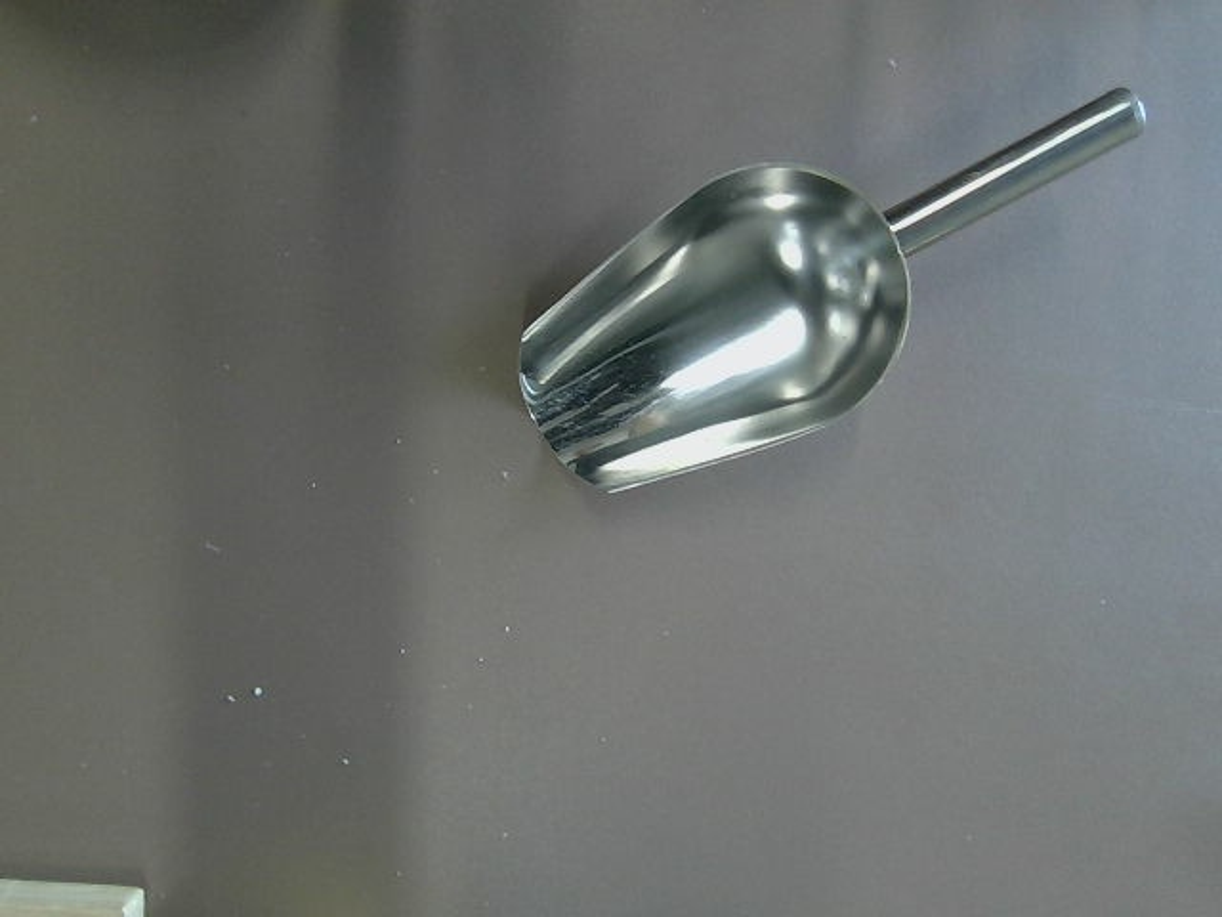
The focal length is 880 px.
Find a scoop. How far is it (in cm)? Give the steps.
Pixel: (749, 319)
Opposite edges: (767, 164), (898, 350)
Size in pixels = √((898 - 767)² + (350 - 164)²) = 228 px
Actual size ≈ 8.2 cm
Distance = focal length × actual size / size in pixels = 880 × 8.2 / 228 = 31.6 cm
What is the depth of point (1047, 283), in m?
0.363
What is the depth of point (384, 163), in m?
0.342
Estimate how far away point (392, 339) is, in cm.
34.7
